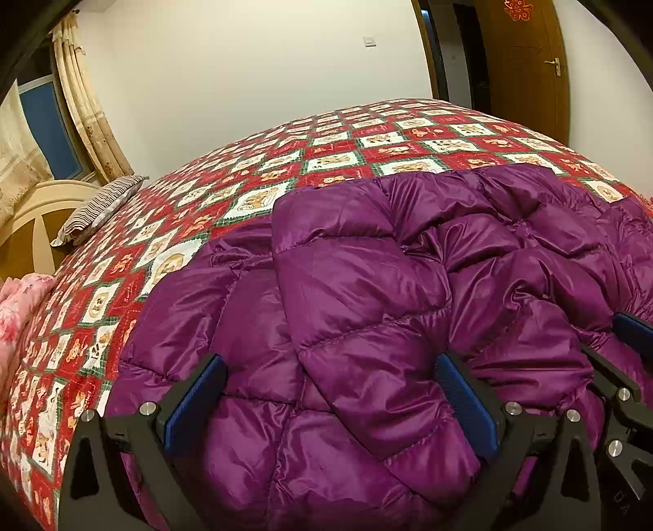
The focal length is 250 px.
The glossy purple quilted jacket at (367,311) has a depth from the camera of 0.105 m.
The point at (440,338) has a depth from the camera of 0.103 m.
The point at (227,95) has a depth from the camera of 1.387 m.
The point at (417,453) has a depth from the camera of 0.070 m.
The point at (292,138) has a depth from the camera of 0.569 m.
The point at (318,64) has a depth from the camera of 1.330 m.
